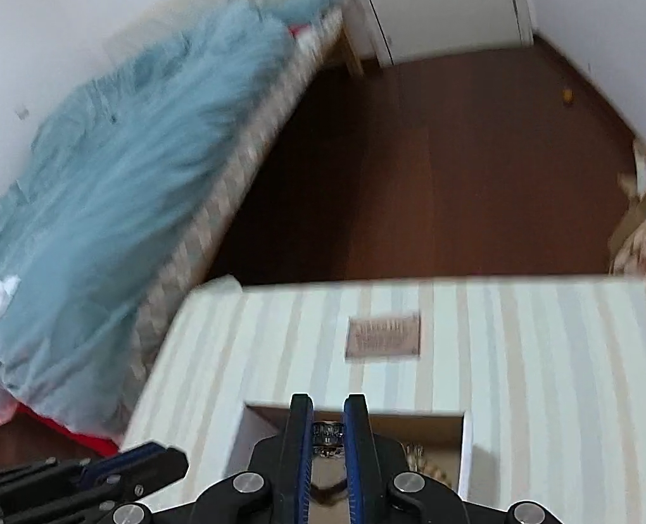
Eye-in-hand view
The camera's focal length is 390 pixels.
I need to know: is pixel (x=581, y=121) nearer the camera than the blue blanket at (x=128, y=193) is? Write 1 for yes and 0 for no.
0
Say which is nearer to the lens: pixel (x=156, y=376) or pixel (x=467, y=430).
pixel (x=467, y=430)
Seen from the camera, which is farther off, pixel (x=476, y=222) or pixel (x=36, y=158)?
pixel (x=36, y=158)
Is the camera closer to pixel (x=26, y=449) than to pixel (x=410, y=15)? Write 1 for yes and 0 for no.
1
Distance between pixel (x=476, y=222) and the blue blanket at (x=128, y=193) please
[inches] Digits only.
34.5
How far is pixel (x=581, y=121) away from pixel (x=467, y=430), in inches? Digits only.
57.2
